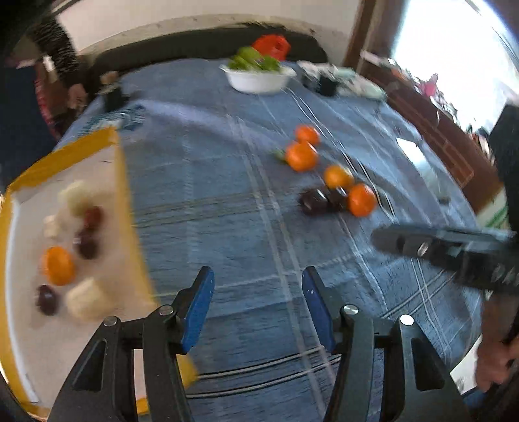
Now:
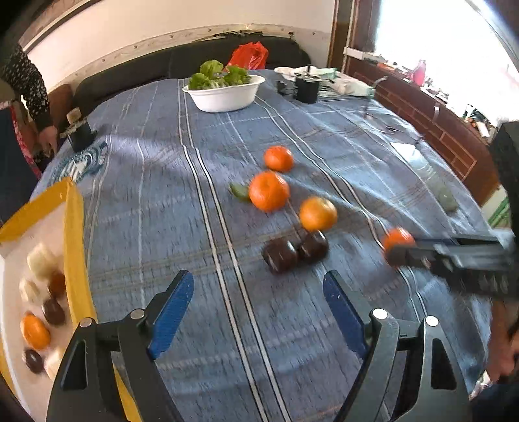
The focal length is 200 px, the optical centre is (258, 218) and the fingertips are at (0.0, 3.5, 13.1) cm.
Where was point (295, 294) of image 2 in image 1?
[323, 233]
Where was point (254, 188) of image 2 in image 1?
[293, 152]
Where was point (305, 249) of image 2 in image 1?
[331, 200]
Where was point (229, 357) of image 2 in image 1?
[270, 279]
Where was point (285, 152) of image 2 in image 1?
[314, 131]
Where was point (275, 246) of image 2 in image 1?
[309, 193]
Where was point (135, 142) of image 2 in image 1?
[176, 107]
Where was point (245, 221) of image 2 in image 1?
[283, 176]
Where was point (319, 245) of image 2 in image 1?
[342, 198]
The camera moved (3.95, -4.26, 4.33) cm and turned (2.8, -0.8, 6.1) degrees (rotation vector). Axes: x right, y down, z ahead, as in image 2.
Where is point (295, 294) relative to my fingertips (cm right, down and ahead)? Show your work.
In image 1: (323, 233)
Lens distortion: too large to triangulate
Depth ≈ 14.8 cm
Right of the camera ≈ 2.9 cm
Down from the camera ≈ 6.1 cm
From the fingertips = (right, down, depth) − fingertips = (2.9, 6.1, 14.8) − (0.0, 3.5, 13.1) = (2.9, 2.6, 1.7) cm
Between the fingers? no
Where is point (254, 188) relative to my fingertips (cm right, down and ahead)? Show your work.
In image 1: (293, 152)
Lens distortion: small
Corrected for the turn = (293, 152) rotated by (-2.8, 0.8, -6.1) degrees = (289, 159)
Parallax in x = 289 − 254 = 35 px
Pixels from centre = 289 − 258 = 31 px
Depth = (focal length × move right − pixels from centre × move ahead) ÷ parallax = (200 × 3.95 − 31 × 4.33) ÷ 35 = (790 − 134.23) ÷ 35 = 655.77 ÷ 35 = 18.7 cm
Right of the camera = (x − centre x) × depth ÷ focal length = (254 − 258) × 18.7 ÷ 200 = -0.4 cm
Down from the camera = (y − centre y) × depth ÷ focal length = (188 − 218) × 18.7 ÷ 200 = -2.8 cm
From the fingertips = (right, down, depth) − fingertips = (-0.4, -2.8, 18.7) − (0.0, 3.5, 13.1) = (-0.4, -6.3, 5.6) cm
Between the fingers? no
